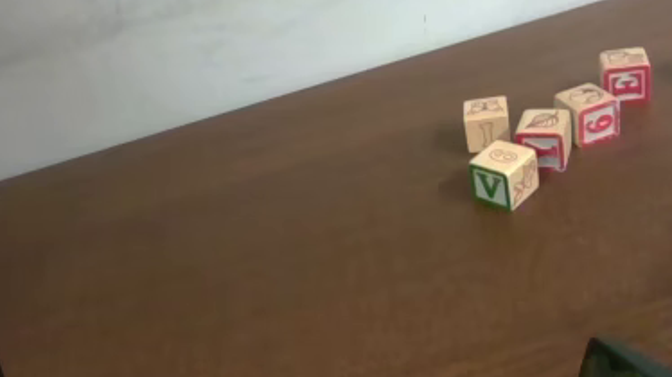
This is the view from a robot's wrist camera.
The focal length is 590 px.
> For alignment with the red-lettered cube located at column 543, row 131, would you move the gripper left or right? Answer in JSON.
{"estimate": "right"}
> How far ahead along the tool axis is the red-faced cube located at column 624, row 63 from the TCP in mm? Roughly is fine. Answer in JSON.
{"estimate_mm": 337}
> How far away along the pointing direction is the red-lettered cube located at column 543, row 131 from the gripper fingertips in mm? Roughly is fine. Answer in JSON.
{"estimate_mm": 276}
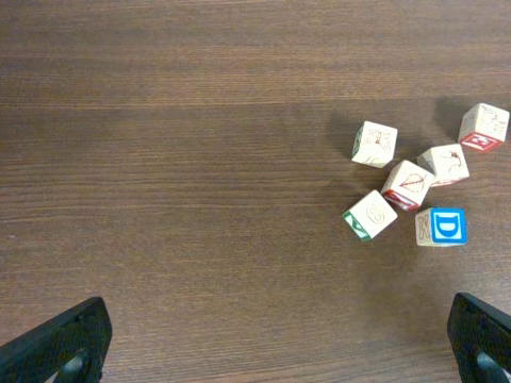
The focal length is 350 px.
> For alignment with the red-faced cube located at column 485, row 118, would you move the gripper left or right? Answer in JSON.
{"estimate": "right"}
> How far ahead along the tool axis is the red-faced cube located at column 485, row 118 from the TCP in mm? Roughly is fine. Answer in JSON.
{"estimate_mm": 243}
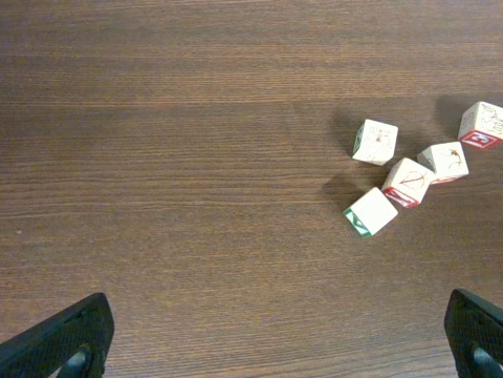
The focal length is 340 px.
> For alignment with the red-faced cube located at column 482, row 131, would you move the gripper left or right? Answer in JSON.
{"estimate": "right"}
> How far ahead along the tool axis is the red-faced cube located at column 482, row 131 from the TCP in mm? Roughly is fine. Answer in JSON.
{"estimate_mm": 233}
